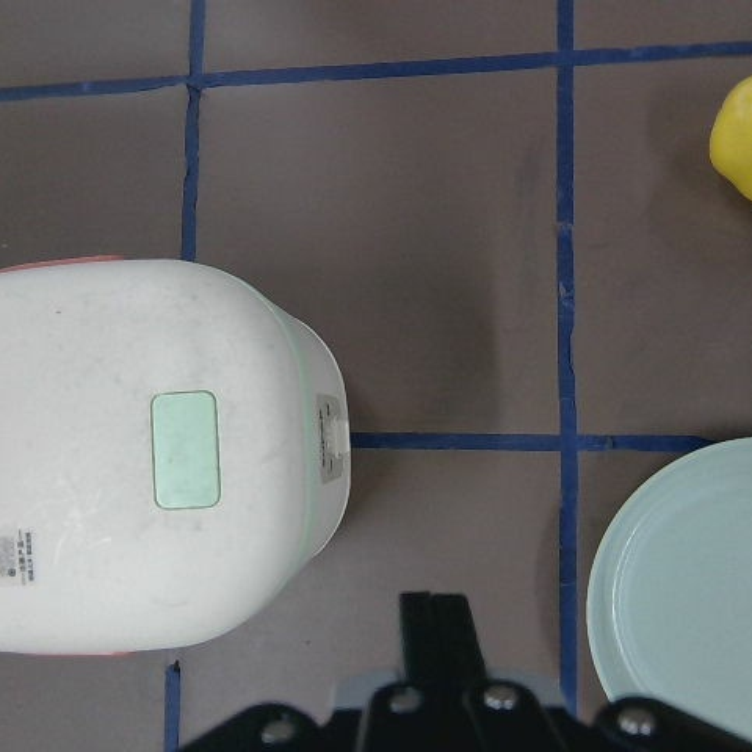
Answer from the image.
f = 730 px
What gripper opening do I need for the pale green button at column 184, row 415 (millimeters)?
Probably around 25 millimeters.

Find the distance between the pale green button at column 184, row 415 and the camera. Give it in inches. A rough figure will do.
It's about 11 inches away.

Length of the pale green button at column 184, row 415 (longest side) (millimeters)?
That's around 45 millimeters.

